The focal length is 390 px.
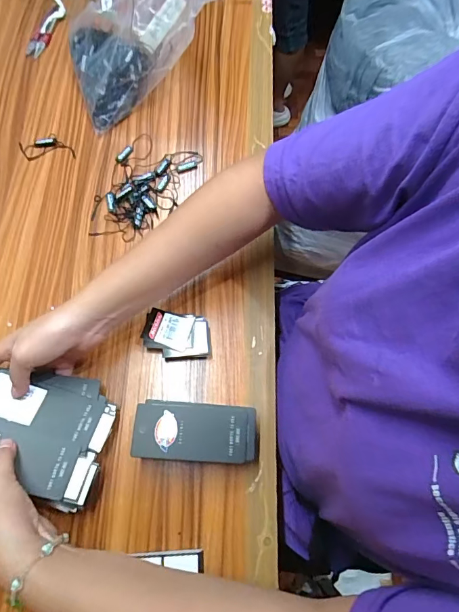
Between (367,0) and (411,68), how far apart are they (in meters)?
0.176

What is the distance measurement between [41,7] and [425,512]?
811 millimetres

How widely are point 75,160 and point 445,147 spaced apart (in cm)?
45.3

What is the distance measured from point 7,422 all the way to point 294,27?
1.420 metres

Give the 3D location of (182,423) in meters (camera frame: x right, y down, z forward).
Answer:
(-0.045, 0.113, 0.376)

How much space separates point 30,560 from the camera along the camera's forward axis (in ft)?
0.881

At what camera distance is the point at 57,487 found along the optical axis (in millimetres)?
352

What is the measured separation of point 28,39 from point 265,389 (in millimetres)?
630

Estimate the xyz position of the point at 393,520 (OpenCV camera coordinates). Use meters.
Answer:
(0.099, 0.130, 0.236)

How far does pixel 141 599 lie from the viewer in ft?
0.873

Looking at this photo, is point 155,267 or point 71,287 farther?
point 71,287

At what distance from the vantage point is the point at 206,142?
54.1 cm

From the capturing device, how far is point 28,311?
451 millimetres

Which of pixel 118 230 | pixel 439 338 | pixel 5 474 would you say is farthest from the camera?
pixel 118 230

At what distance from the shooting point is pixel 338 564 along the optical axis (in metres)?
0.449

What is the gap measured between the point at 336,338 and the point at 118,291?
0.651 ft

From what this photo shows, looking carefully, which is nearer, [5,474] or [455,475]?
[455,475]

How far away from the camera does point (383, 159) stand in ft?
0.911

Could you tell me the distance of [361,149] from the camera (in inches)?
11.37

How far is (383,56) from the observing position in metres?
0.679

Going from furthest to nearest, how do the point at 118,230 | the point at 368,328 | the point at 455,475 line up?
the point at 118,230 → the point at 368,328 → the point at 455,475

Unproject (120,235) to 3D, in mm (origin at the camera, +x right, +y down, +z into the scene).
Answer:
(-136, -88, 485)

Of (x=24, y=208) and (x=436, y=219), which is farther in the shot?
(x=24, y=208)
